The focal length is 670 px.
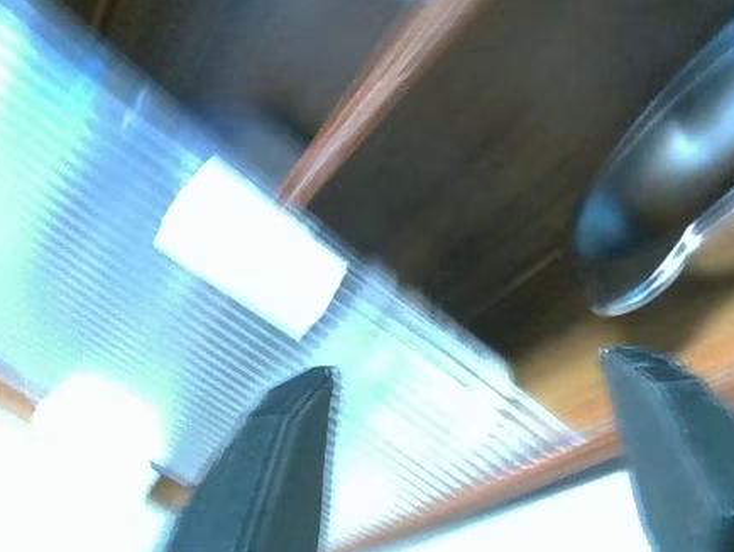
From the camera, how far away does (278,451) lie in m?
0.084

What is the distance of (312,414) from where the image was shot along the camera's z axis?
0.319 feet

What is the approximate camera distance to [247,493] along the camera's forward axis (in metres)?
0.076

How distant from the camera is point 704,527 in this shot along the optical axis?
0.224 feet

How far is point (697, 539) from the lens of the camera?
0.070 meters

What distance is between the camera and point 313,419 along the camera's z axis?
97 mm
